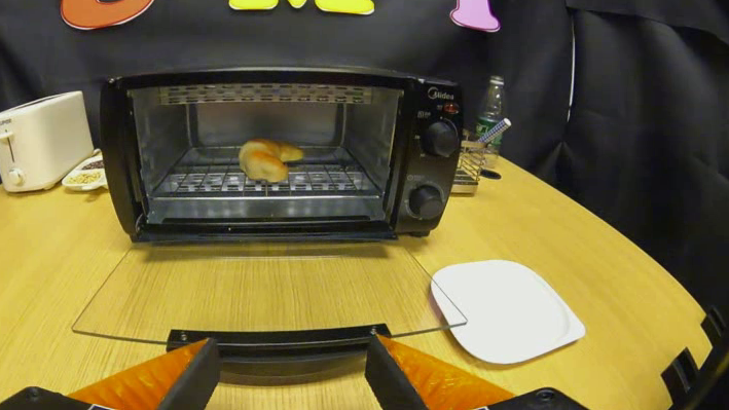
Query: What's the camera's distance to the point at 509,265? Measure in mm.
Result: ~315 mm
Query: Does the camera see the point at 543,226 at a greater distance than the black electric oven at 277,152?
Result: Yep
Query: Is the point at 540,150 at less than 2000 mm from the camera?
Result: Yep
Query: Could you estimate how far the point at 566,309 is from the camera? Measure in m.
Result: ~0.247 m
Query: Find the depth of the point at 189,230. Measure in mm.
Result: ~276 mm
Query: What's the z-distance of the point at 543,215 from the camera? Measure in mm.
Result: ~455 mm
